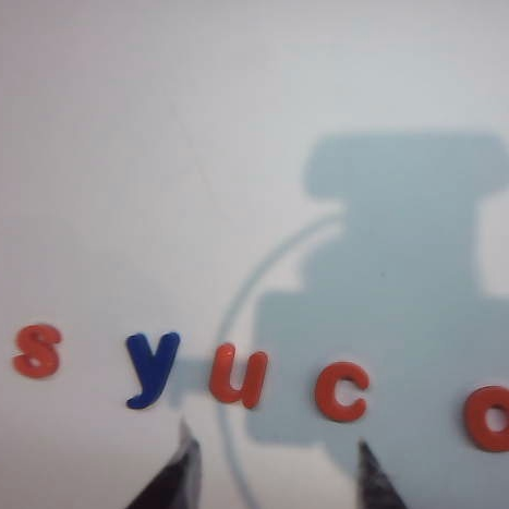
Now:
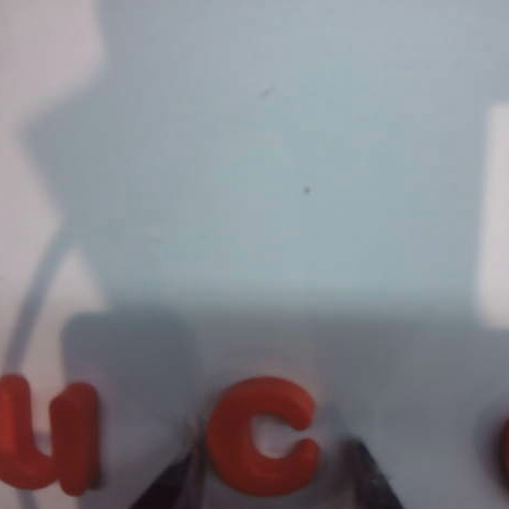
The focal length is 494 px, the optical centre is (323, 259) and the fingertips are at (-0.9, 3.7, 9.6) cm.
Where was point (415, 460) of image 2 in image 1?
[416, 417]
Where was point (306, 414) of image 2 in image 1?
[365, 383]
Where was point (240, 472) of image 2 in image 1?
[329, 407]
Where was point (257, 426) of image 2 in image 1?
[339, 385]
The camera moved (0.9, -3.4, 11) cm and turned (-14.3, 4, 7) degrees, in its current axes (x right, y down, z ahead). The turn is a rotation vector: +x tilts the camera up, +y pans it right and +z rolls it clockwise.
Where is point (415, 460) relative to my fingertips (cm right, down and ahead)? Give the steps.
In image 1: (416, 417)
Lens distortion: small
Without the rotation = (416, 417) rotated by (14.3, -4, -7) degrees = (388, 278)
Parallax in y = 278 - 460 = -182 px
Pixels from centre = 278 - 259 = 19 px
Depth = (focal length * move down - pixels from centre * move ahead) / parallax = (494 * (-3.4) - 19 * 11) / (-182) = (-1679.6 - 209) / (-182) = -1888.6 / (-182) = 10.4 cm
Right of the camera = (x - centre x) * depth / focal length = (415 - 323) * 10.4 / 494 = 1.9 cm
Down from the camera = (y - centre y) * depth / focal length = (460 - 259) * 10.4 / 494 = 4.2 cm
Offset = (right, down, depth) - fingertips = (1.9, 4.2, 10.4) - (-0.9, 3.7, 9.6) = (2.8, 0.5, 0.8) cm
Between the fingers? maybe
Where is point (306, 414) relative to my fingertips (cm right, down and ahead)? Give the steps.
In image 1: (365, 383)
Lens distortion: small
Without the rotation = (365, 383) rotated by (14.3, -4, -7) degrees = (336, 253)
Parallax in y = 253 - 414 = -161 px
Pixels from centre = 253 - 259 = -6 px
Depth = (focal length * move down - pixels from centre * move ahead) / parallax = (494 * (-3.4) - (-6) * 11) / (-161) = (-1679.6 - (-66)) / (-161) = -1613.6 / (-161) = 10.0 cm
Right of the camera = (x - centre x) * depth / focal length = (306 - 323) * 10.0 / 494 = -0.3 cm
Down from the camera = (y - centre y) * depth / focal length = (414 - 259) * 10.0 / 494 = 3.1 cm
Offset = (right, down, depth) - fingertips = (-0.3, 3.1, 10.0) - (-0.9, 3.7, 9.6) = (0.6, -0.6, 0.4) cm
Between the fingers? maybe
